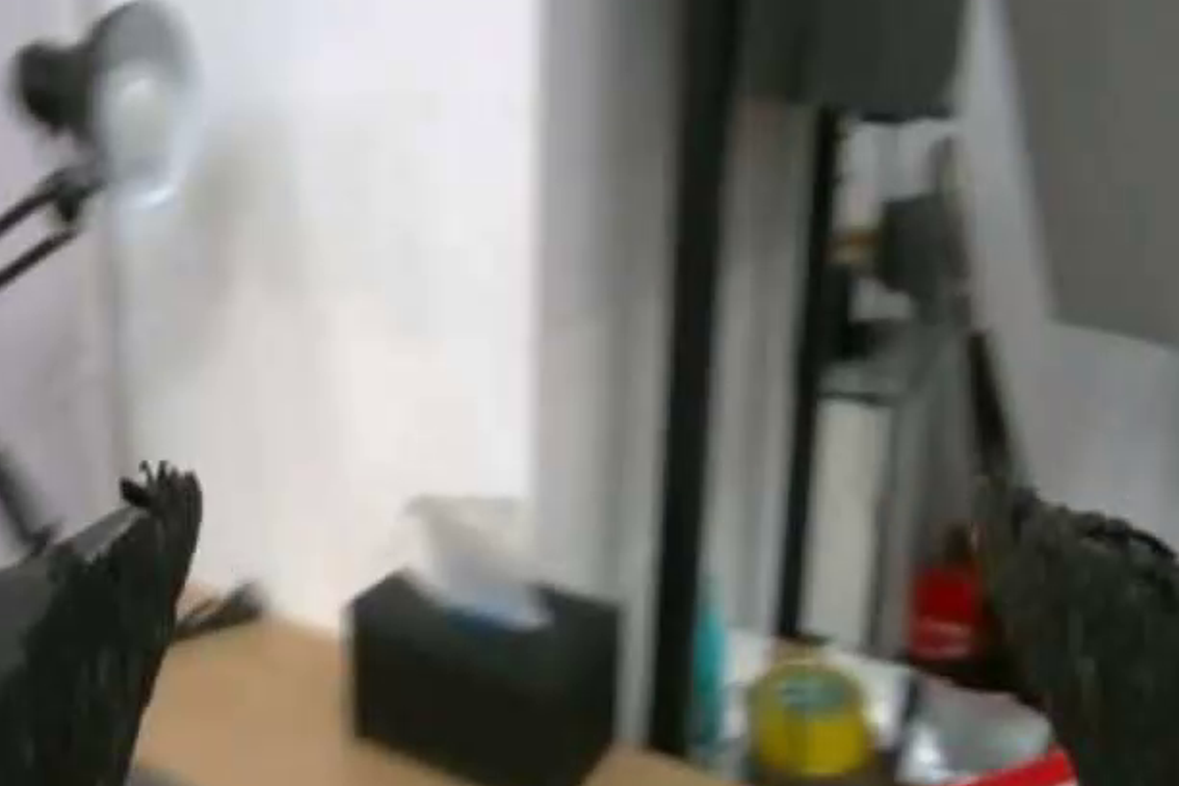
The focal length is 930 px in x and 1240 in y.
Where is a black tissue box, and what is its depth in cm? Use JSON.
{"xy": [511, 711], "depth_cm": 70.9}
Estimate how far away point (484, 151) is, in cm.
77.3
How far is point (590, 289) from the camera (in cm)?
85.5
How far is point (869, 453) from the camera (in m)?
1.792
